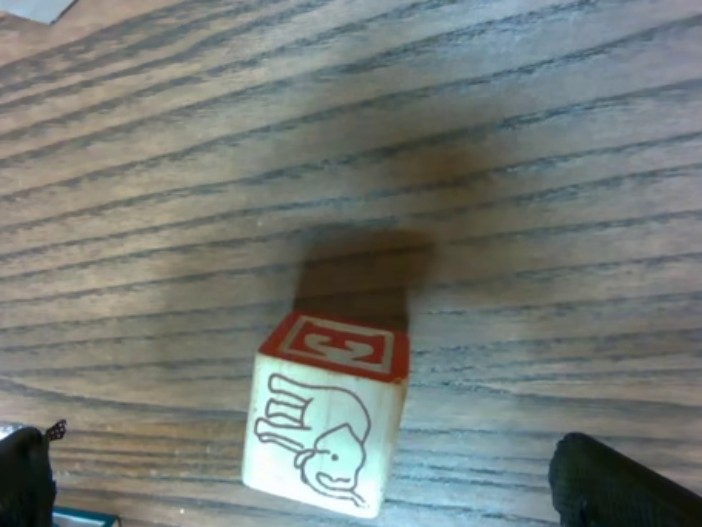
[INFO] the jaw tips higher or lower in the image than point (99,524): higher
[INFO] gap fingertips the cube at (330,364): 0.018 m
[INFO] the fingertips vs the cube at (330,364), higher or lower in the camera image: lower
